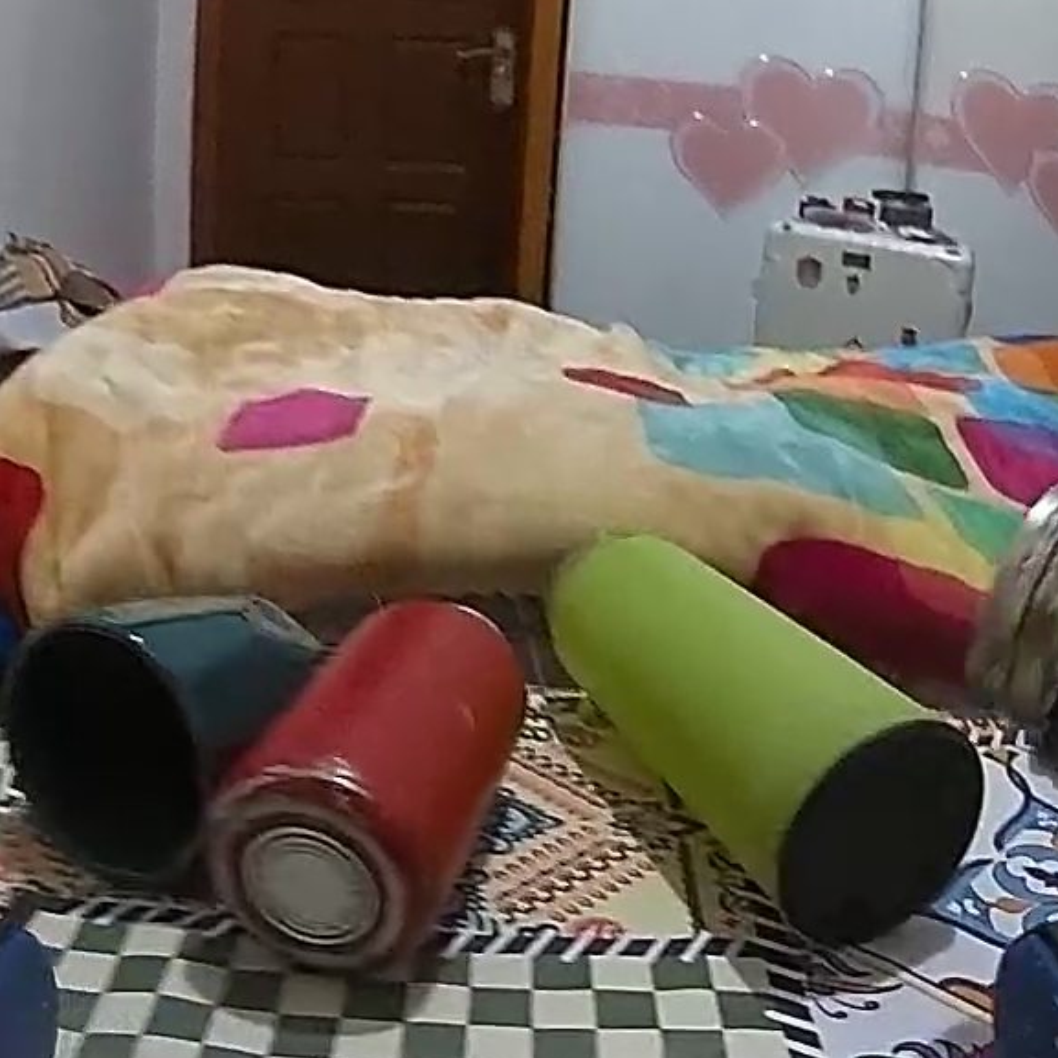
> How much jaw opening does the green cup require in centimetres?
5.9 centimeters.
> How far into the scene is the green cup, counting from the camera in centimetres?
26.1 centimeters.
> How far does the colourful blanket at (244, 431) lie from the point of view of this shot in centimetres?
69.2 centimeters.
